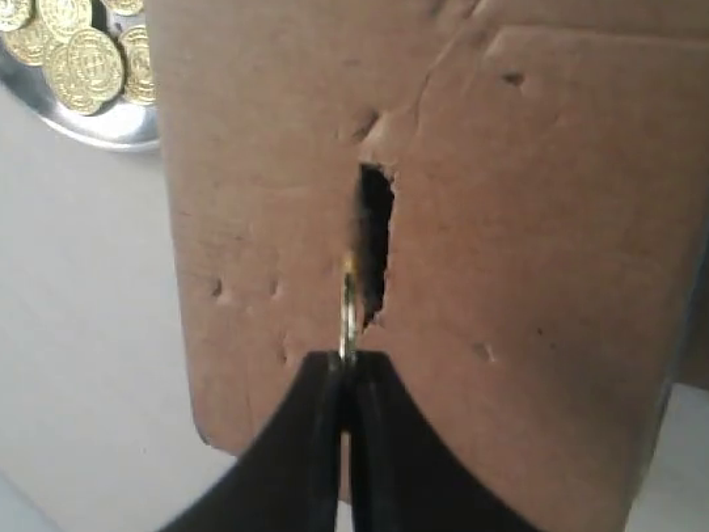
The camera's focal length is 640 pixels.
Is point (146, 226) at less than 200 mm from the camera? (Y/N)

N.

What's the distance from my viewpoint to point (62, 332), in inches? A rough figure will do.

17 in.

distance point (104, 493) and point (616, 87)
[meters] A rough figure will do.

0.47 m.

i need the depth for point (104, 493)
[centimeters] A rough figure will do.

48 cm.

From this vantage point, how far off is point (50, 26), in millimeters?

314 mm.

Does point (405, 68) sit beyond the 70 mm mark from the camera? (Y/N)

Y.

